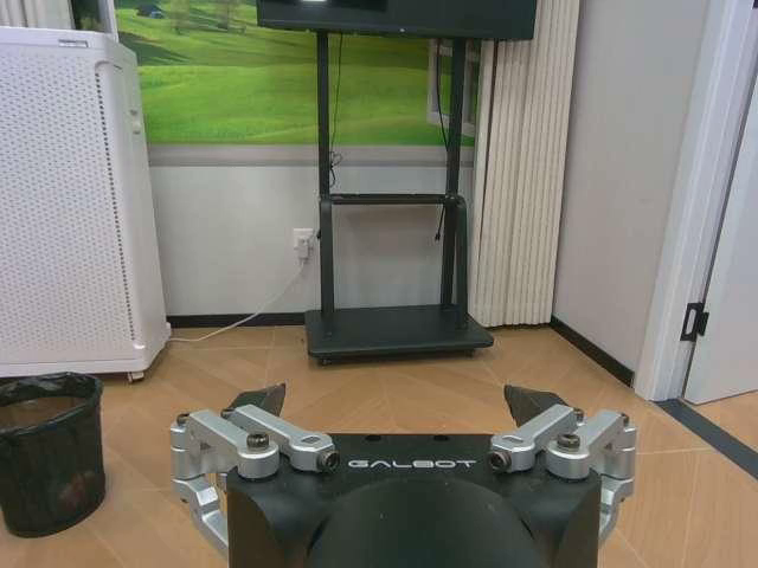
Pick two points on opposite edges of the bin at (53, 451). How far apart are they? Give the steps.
Physical span ≈ 32.6 cm
Edge pixels: (53, 375), (53, 534)
Apparent span = 534 - 375 = 159 px
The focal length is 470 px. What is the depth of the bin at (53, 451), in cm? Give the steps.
Depth = focal length * physical span / apparent span = 470 * 32.6 / 159 = 96.4 cm
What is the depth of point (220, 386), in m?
1.551
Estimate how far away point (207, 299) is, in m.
2.010
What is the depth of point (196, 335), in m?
1.941
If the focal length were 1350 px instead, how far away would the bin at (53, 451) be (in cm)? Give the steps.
Depth = focal length * physical span / apparent span = 1350 * 32.6 / 159 = 276.8 cm
